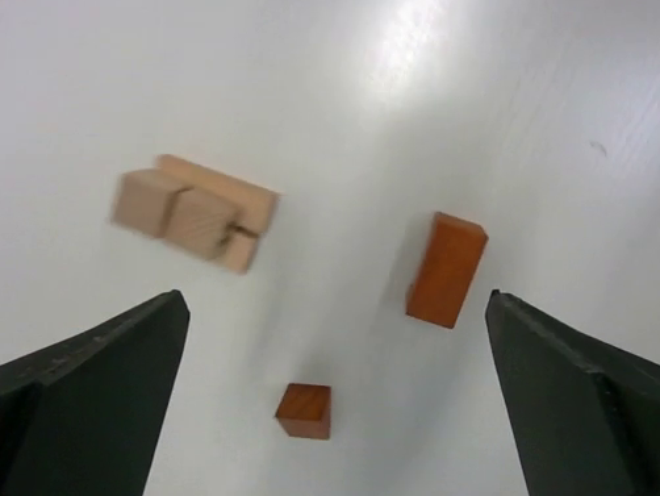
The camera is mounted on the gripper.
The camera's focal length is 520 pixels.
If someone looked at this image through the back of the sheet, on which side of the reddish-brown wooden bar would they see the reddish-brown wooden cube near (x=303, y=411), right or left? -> right
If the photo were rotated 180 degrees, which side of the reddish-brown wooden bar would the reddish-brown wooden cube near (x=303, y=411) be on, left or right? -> right
